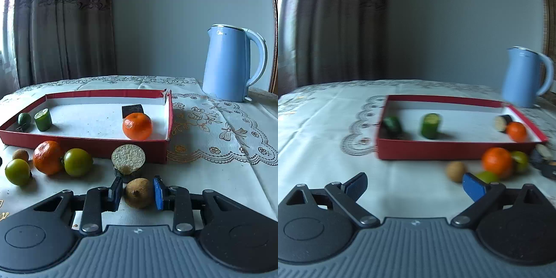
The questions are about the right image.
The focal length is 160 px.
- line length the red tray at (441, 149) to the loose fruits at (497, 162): 0.076 metres
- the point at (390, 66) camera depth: 1.270 metres
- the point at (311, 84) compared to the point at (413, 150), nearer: The point at (413, 150)
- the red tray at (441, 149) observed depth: 0.209 metres
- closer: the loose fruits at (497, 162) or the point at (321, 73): The loose fruits at (497, 162)
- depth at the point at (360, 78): 1.070 metres
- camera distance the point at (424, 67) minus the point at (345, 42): 0.433 metres
